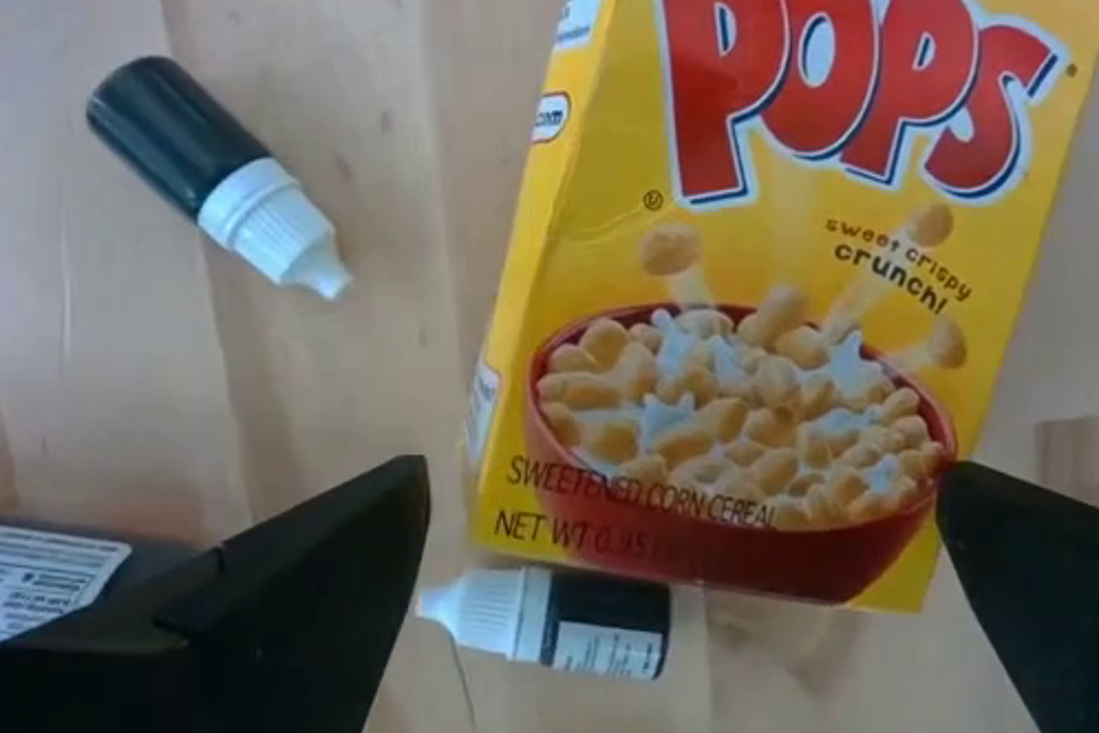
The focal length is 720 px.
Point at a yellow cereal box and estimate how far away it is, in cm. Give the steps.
Position in the image: (782, 270)
Endpoints: (521, 190), (1020, 305)
Apparent size = sqrt((1020 - 521)**2 + (305 - 190)**2) = 512 px
True size ~ 7.9 cm
Depth = focal length * true size / apparent size = 720 * 7.9 / 512 = 11.1 cm
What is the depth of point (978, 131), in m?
0.105
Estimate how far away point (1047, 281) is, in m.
0.155
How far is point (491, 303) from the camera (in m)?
0.142
